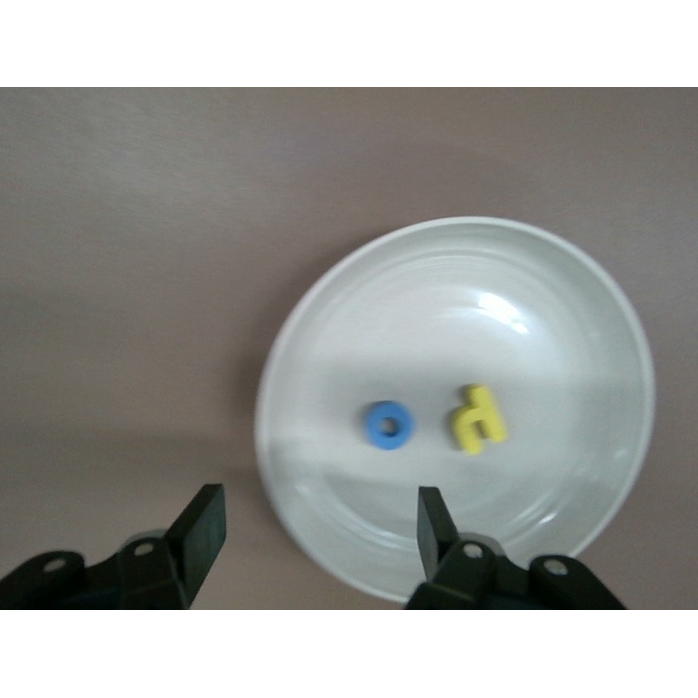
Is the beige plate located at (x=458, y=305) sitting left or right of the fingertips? right
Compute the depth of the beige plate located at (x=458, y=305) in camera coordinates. approximately 21.6 cm
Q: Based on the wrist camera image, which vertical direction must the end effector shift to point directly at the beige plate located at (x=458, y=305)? up
